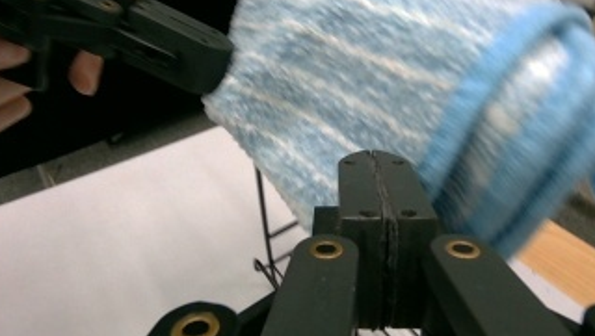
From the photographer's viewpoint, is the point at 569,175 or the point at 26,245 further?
the point at 26,245

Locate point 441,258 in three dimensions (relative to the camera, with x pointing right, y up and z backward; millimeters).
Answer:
(24, -15, -66)

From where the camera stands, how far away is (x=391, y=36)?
5.02 inches

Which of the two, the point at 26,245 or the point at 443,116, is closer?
the point at 443,116

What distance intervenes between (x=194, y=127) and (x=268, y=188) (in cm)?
129.1

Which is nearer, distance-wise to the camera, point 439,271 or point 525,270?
point 439,271

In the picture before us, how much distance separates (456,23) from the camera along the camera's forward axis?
117 millimetres

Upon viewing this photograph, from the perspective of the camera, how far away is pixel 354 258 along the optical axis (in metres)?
0.067

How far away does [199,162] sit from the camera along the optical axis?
0.518 m

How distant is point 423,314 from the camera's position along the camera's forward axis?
0.261 ft

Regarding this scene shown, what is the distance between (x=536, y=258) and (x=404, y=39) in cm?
37.0

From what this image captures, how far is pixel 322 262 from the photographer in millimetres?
67

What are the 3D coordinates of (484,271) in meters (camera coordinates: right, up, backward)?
(0.030, -0.017, -0.062)

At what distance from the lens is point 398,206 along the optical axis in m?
0.080

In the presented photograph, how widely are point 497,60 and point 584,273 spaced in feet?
1.258

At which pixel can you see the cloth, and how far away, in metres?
[361,65], 0.135 metres

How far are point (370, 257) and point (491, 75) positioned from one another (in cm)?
6.5

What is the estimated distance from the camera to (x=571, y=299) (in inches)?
13.45
